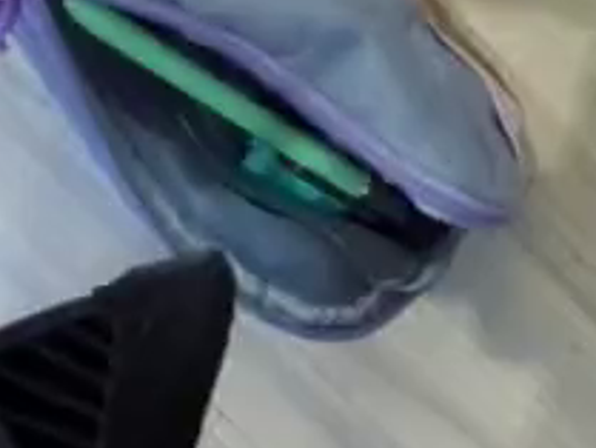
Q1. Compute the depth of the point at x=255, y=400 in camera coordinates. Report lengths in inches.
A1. 17.1 inches

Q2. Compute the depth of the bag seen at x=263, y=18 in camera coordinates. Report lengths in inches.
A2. 12.2 inches

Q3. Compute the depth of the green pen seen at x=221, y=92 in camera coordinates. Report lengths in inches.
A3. 13.1 inches

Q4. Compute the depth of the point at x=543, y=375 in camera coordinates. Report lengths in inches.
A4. 15.9 inches

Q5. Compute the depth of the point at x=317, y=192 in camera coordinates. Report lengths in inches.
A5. 14.4 inches

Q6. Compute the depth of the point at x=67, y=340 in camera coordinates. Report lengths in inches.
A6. 6.6 inches

